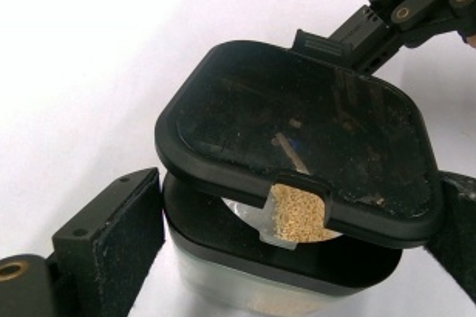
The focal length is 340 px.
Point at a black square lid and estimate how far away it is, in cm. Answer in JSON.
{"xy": [274, 118], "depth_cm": 8.4}
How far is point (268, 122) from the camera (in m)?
0.08
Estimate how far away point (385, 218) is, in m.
0.07
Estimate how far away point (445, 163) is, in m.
0.23
